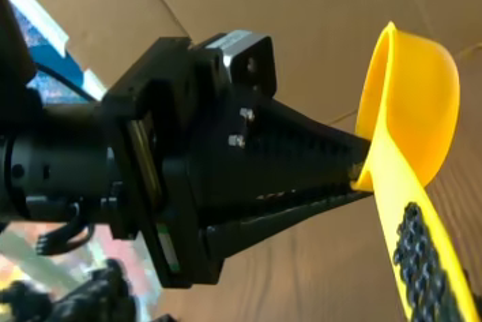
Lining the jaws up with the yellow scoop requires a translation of 1.3 inches to the right and 0.8 inches up.
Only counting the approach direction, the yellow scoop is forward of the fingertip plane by 2.4 inches.
